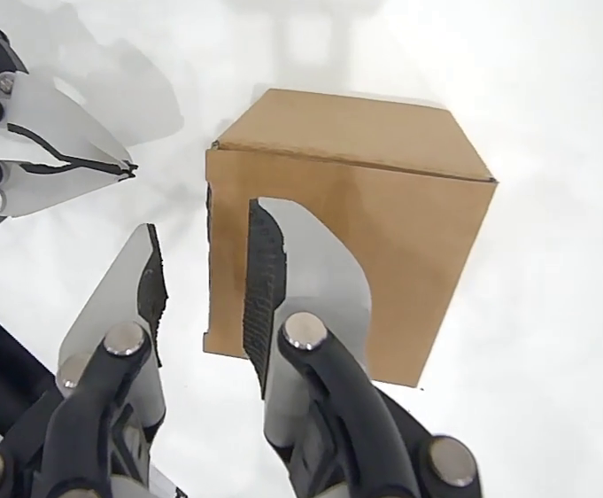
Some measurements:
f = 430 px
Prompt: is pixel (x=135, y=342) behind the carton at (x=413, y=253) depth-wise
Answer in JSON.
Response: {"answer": false}

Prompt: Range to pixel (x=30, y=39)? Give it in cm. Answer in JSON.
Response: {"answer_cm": 19.1}

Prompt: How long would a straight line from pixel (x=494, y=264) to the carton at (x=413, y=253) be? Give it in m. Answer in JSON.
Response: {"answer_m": 0.111}

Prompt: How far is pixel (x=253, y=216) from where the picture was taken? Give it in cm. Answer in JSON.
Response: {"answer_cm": 11.8}

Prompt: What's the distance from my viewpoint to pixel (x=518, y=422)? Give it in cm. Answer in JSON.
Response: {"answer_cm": 27.5}

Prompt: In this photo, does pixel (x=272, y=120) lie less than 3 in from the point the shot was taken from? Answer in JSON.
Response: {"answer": false}

